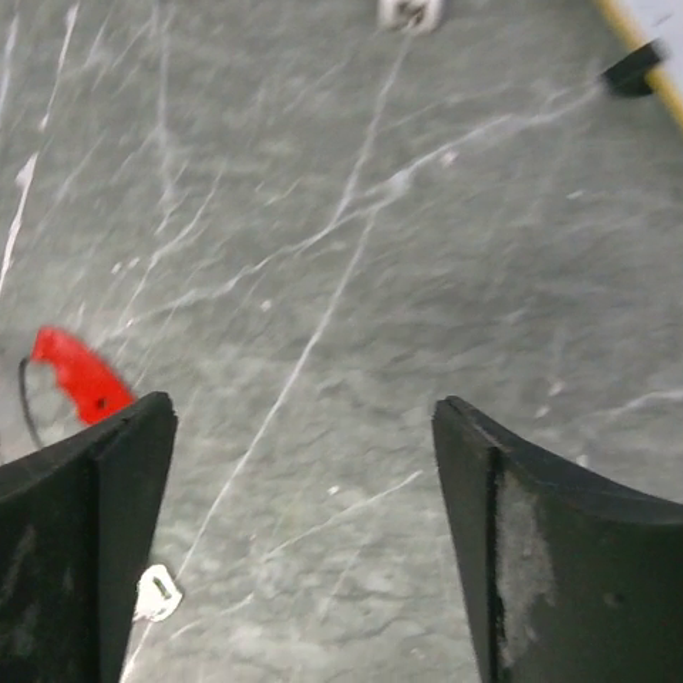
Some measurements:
Input: If a printed copy of the photo were rotated by 180 degrees twice, where would the red key at [80, 377] be, left or right?
Output: Left
Input: When adding a border on one side to centre the red key at [80, 377], which side gets the border, left or right?
Output: Left
